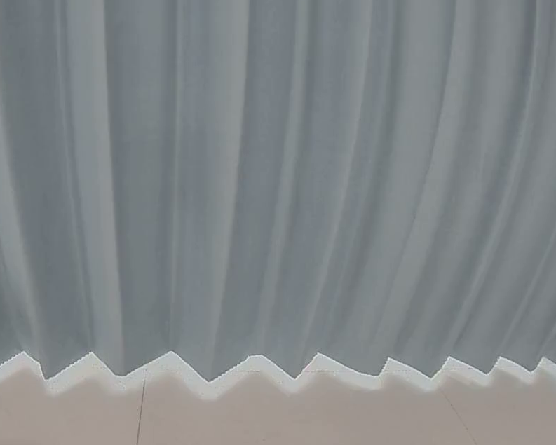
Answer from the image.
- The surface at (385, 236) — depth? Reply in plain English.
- 770 millimeters.
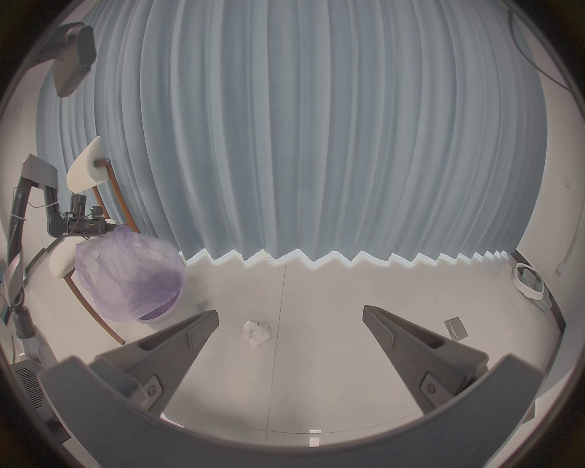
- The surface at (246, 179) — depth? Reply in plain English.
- 669 millimeters.
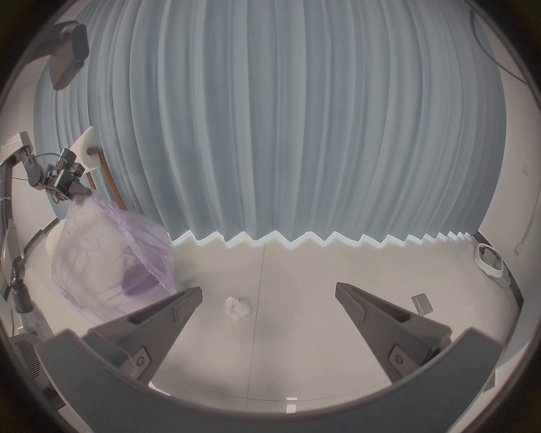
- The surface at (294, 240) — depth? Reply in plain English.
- 843 millimeters.
